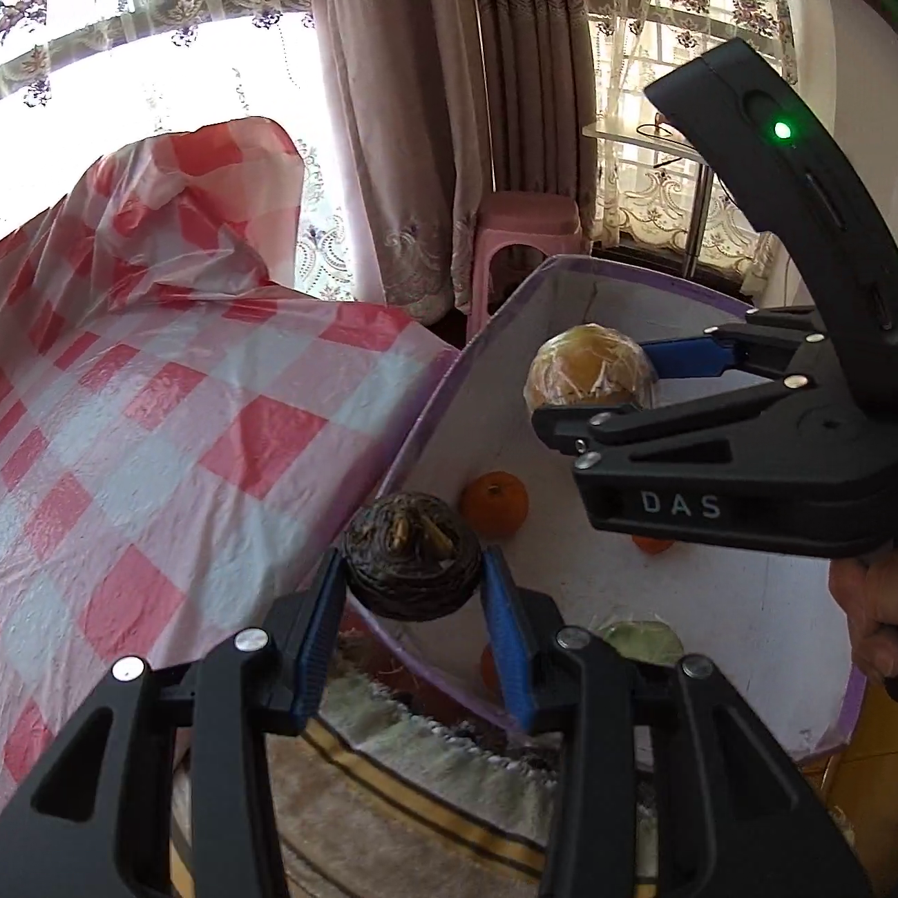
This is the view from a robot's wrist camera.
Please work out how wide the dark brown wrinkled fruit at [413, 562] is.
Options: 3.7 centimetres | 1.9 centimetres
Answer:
3.7 centimetres
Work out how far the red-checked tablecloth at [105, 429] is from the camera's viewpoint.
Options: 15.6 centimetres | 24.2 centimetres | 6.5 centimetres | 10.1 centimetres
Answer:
24.2 centimetres
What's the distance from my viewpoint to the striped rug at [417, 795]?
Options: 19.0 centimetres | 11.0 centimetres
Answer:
11.0 centimetres
